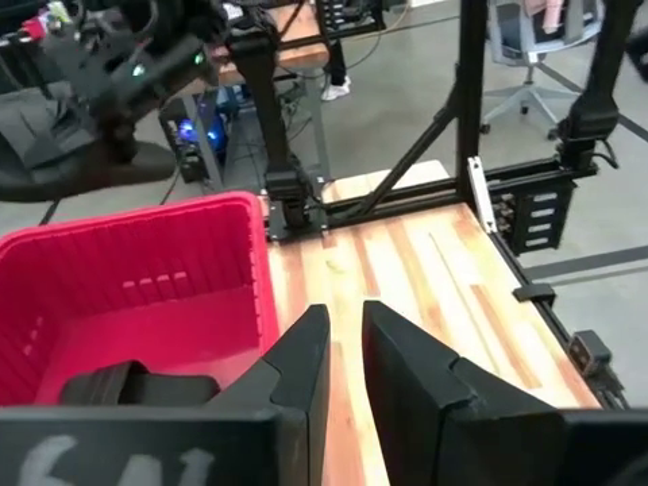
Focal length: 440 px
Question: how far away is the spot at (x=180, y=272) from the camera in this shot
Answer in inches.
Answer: 31.0 in

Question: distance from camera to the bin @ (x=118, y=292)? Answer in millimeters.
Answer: 793 mm

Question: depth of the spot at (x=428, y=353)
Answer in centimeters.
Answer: 7.7 cm

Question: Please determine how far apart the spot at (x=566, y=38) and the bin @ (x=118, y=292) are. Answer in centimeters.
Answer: 274.5 cm

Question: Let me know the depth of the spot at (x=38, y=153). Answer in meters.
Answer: 0.388 m

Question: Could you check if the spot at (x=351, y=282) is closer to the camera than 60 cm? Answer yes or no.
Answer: no

